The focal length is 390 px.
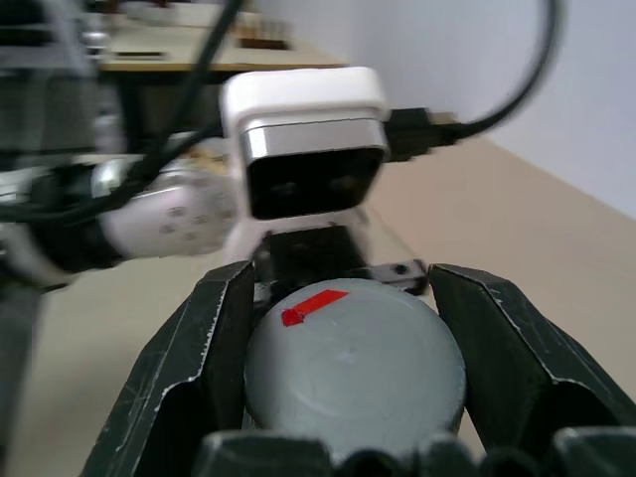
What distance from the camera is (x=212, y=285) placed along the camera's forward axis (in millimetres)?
76

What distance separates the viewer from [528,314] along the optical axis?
6.8cm

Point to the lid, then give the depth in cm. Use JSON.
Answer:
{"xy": [353, 374], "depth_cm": 8.0}

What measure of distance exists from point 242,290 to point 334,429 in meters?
0.033

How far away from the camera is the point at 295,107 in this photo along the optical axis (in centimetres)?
11.4

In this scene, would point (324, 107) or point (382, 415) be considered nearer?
point (382, 415)

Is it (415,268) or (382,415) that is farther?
(415,268)

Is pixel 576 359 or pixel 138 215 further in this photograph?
pixel 138 215

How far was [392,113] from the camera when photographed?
0.141m

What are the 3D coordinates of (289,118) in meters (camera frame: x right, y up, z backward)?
(-0.007, 0.035, -0.115)

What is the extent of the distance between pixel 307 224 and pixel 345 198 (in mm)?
21

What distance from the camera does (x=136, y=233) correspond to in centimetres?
22.6

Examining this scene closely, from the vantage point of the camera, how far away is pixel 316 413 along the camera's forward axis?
0.074 metres

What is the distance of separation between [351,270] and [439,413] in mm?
75

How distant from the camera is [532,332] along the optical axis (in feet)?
0.211

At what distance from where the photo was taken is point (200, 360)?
0.061m

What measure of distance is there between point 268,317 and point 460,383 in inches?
1.73

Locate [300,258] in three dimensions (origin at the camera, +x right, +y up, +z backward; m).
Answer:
(-0.005, -0.007, -0.146)
